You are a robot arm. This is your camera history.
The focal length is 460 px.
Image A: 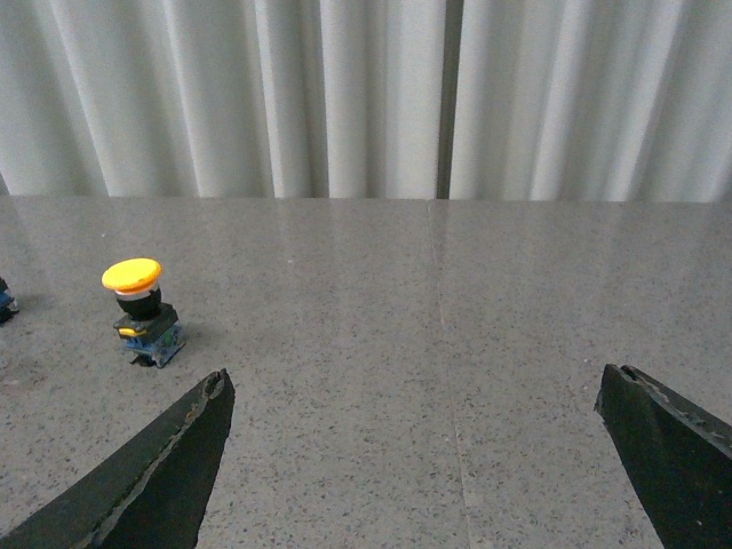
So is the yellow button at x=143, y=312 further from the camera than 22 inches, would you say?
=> No
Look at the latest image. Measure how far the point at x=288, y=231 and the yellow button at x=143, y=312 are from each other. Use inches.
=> Approx. 10.0 inches
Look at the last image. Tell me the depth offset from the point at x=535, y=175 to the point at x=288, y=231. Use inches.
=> Approx. -3.5 inches
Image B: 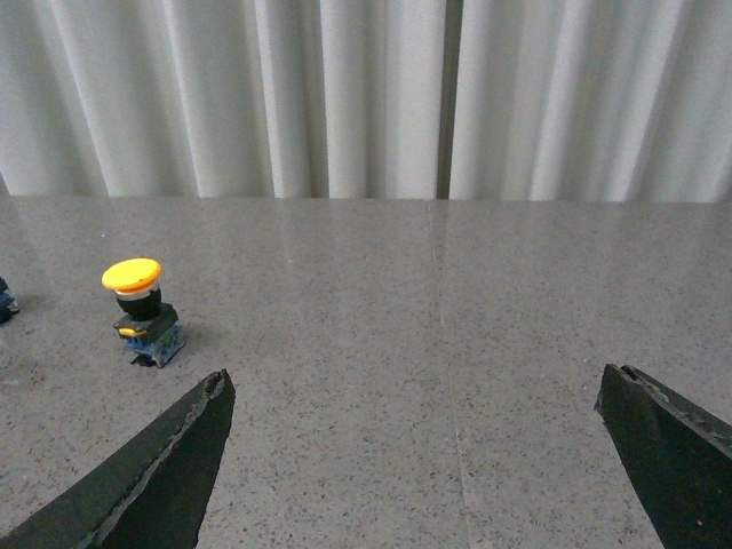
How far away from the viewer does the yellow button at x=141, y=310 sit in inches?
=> Approx. 12.6 inches
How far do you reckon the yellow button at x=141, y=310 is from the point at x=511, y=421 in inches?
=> Approx. 10.4 inches
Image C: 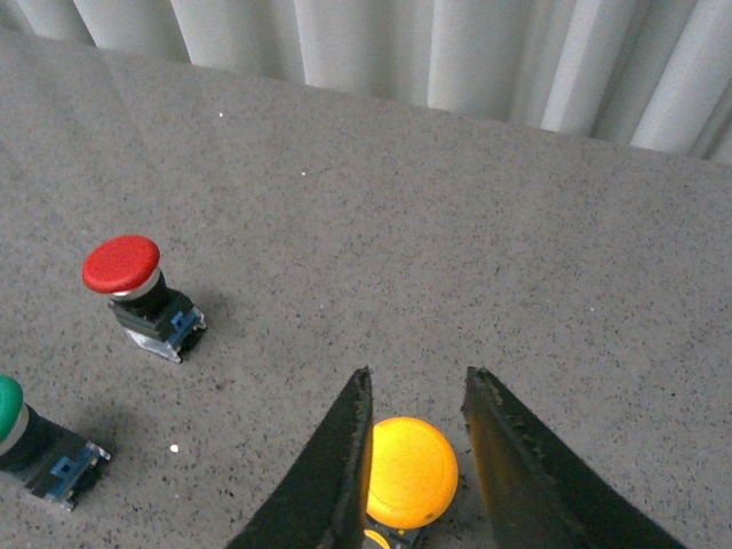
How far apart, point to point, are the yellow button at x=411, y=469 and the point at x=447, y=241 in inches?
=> Approx. 7.8 inches
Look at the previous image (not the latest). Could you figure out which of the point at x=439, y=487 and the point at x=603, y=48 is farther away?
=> The point at x=603, y=48
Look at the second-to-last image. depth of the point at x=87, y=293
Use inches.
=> Approx. 17.1 inches
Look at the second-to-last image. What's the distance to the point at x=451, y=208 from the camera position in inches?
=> Approx. 24.1 inches
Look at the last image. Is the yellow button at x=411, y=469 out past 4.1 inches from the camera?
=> Yes
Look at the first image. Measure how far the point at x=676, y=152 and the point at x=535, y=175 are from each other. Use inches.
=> Approx. 7.8 inches
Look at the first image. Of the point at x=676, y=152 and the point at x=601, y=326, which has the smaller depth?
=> The point at x=601, y=326
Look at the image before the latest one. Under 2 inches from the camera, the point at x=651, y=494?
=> No
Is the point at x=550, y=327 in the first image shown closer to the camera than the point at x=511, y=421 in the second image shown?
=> No
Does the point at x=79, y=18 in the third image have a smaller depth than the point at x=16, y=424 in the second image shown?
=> No
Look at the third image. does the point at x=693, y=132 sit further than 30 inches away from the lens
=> No
